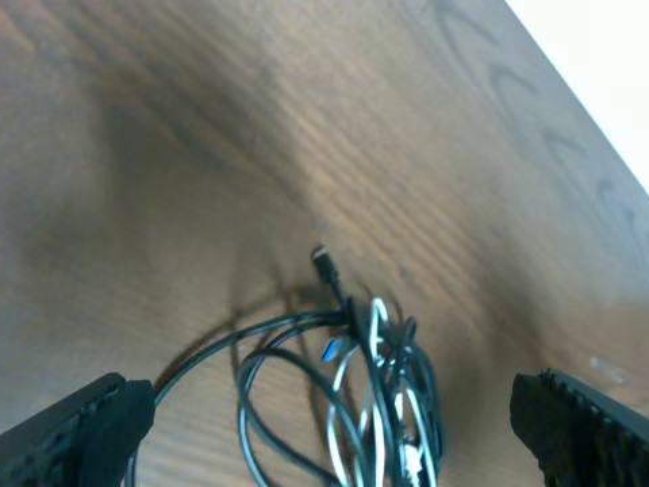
What distance separates pixel x=569, y=54 from the camera? Use centimeters. No need to be exact. Answer: 50
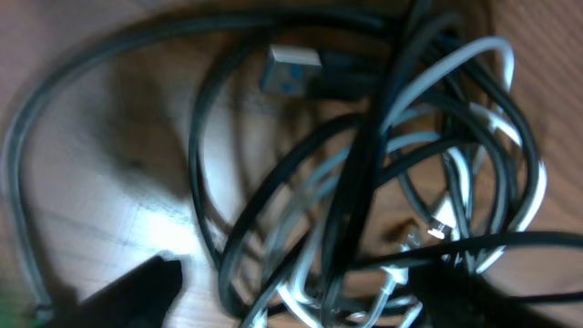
What distance separates pixel x=7, y=119 from the camera? Use centimeters. No need to be exact. Answer: 9
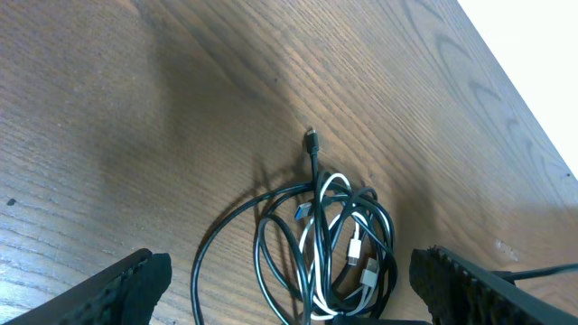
What distance separates pixel x=400, y=252 from the camera? Use centimeters. No need to be exact. Answer: 33
